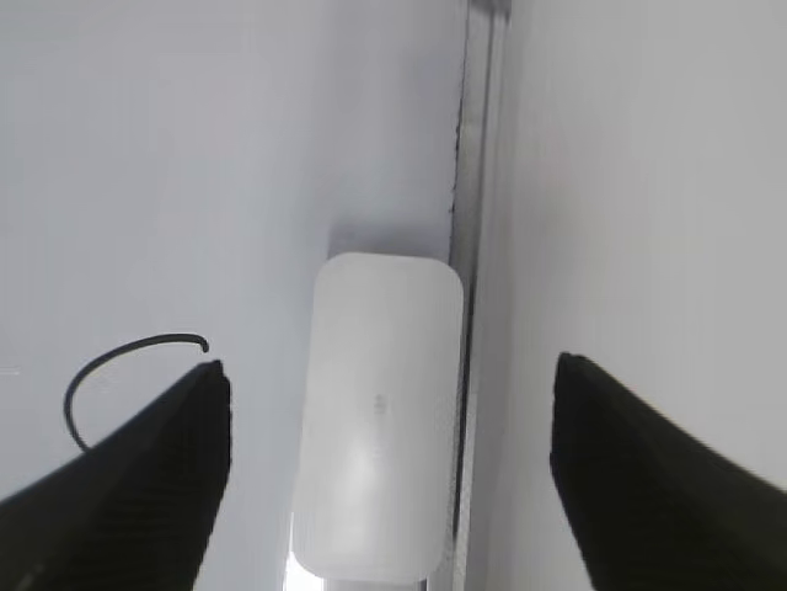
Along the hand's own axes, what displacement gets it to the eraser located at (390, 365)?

right 0.002 m, down 0.072 m, forward 0.123 m

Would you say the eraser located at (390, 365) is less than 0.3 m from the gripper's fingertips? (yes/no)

yes

